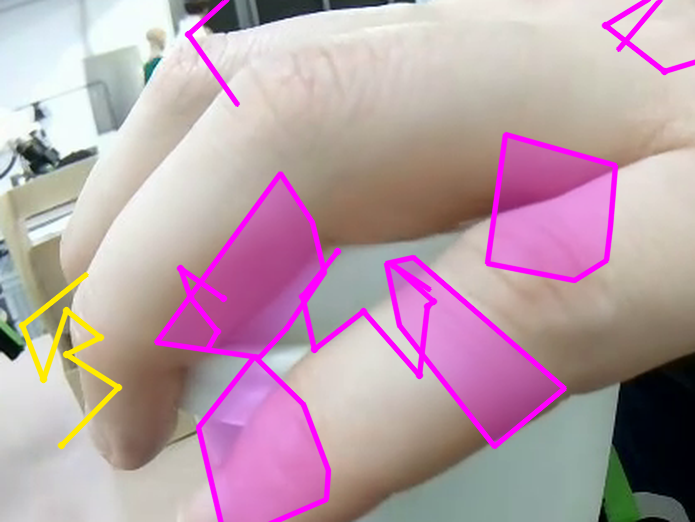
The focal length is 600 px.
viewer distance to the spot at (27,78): 536 cm.
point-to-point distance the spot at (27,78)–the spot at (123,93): 105 cm.
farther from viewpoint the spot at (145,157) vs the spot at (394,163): The spot at (145,157).
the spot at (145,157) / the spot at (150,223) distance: 2 cm.
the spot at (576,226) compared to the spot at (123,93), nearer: The spot at (576,226).
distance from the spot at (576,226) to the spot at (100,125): 643 cm.
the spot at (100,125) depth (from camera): 579 cm.
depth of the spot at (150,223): 7 cm.
